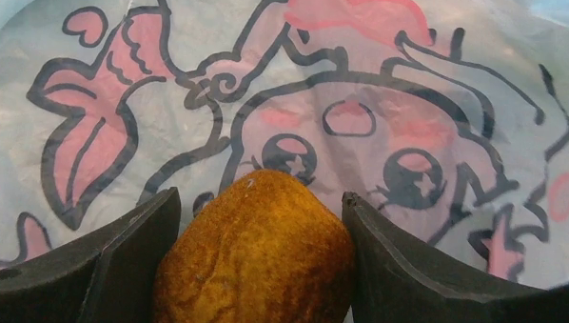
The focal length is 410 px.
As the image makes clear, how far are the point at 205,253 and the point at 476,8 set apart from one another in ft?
0.506

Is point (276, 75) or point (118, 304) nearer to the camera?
point (118, 304)

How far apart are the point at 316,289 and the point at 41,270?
2.38 inches

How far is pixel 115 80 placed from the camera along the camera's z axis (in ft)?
0.561

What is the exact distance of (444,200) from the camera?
16.2 centimetres

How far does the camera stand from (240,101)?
0.171 metres

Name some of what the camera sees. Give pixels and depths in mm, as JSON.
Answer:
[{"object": "brown fake fruit", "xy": [254, 294], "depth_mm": 98}, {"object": "plastic bag", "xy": [6, 37], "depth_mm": 176}]

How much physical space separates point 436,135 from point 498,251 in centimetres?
4.9

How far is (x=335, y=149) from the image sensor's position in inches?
6.52

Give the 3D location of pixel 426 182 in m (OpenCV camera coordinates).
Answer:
(0.055, 0.008, 0.162)

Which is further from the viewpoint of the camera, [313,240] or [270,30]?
[270,30]

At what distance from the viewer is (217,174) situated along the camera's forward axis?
0.539ft

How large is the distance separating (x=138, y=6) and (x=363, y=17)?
0.100m

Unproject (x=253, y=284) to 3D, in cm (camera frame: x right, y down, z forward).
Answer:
(-0.7, 2.9, 9.9)

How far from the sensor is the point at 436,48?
0.577ft

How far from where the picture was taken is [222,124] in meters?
0.169

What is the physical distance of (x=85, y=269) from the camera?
0.260 feet
